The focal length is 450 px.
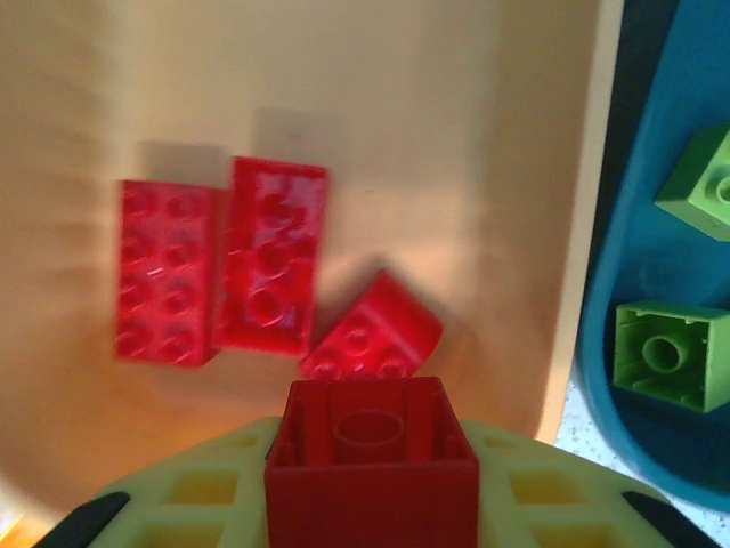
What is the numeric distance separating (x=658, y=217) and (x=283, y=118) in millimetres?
149

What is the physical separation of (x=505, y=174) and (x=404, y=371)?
7.8 cm

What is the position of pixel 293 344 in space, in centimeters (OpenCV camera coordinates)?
(-2.5, 2.2, 15.2)

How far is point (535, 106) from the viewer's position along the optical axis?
13.5cm

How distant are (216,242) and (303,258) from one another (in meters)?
0.033

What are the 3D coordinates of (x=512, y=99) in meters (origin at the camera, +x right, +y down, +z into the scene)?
(0.050, -0.061, 0.152)

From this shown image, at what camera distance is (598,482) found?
0.064 meters

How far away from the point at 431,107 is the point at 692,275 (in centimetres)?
12.2

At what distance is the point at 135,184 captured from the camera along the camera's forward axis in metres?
0.149

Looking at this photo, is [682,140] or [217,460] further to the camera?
[682,140]

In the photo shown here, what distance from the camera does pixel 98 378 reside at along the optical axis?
15.8cm

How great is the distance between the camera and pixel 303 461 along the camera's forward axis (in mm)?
74

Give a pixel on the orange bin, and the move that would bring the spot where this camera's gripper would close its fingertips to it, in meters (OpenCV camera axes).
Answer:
(399, 137), offset (0.011, -0.087, 0.073)

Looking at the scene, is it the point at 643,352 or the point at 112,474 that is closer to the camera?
the point at 112,474

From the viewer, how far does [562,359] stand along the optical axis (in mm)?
114

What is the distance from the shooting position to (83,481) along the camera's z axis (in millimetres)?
128

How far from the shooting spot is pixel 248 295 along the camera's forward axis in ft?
0.496

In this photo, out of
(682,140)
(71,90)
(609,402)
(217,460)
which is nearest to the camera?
(217,460)
